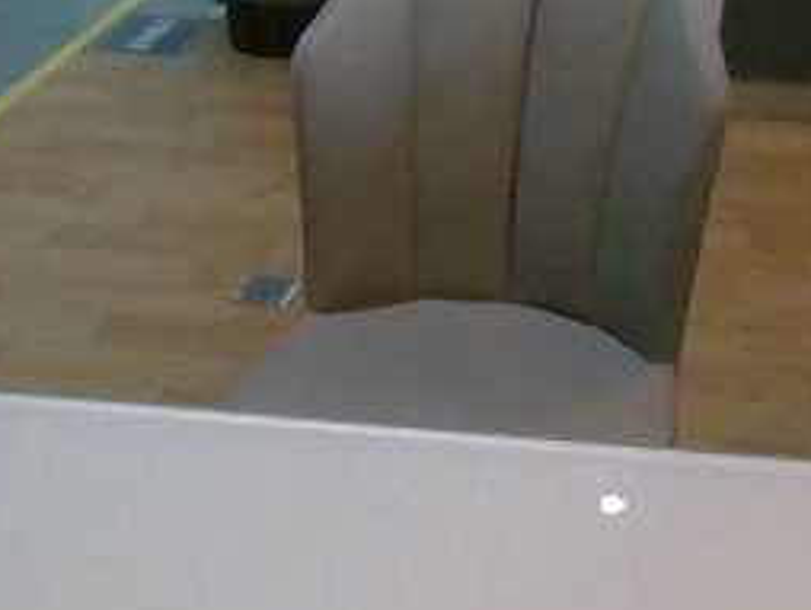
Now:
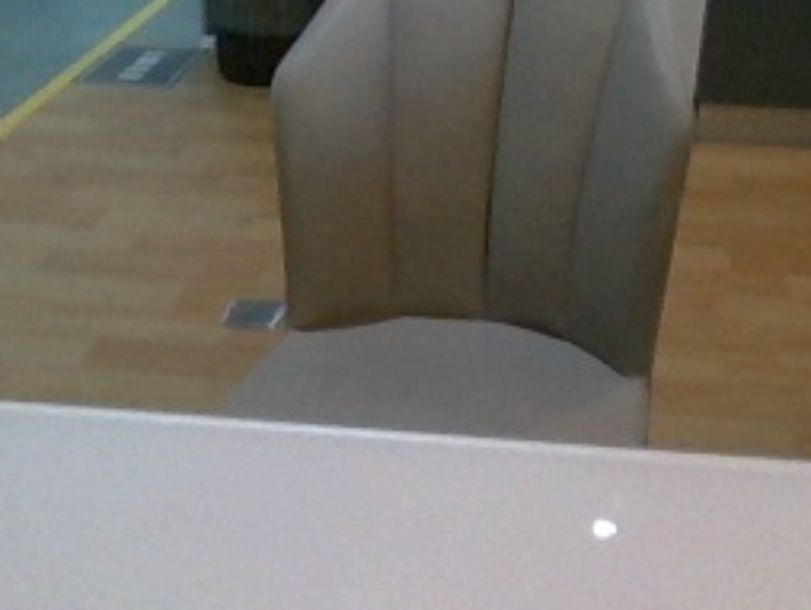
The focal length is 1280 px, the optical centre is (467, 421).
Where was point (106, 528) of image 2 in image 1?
[129, 533]
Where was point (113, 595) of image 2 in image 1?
[137, 606]
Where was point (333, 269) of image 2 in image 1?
[353, 249]
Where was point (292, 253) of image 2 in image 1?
[310, 233]
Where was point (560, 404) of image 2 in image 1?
[586, 391]
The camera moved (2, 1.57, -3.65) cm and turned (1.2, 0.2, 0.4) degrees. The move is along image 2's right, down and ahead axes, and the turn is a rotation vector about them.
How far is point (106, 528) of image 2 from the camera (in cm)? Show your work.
Same point in image 1: (129, 533)
Lens distortion: small
With the camera's turn undone = (129, 533) rotated by (-1.2, -0.2, -0.4) degrees = (124, 563)
Disparity in y = 563 - 528 = 35 px
Pixels from centre = 563 - 421 = 142 px
Depth = (focal length · move down - pixels from centre · move ahead) / disparity = (1280 · 1.57 - 142 · (-3.65)) / 35 = (2009.6 - (-518.3)) / 35 = 2527.9 / 35 = 72.2 cm
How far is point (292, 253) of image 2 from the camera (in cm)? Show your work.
Same point in image 1: (310, 233)
Lens distortion: small
With the camera's turn undone = (310, 233) rotated by (-1.2, -0.2, -0.4) degrees = (305, 261)
Disparity in x = 305 - 292 = 13 px
Pixels from centre = 305 - 467 = -162 px
Depth = (focal length · move right - pixels from centre · move ahead) / disparity = (1280 · 2 - (-162) · (-3.65)) / 13 = (2560 - 591.3) / 13 = 1968.7 / 13 = 151.4 cm
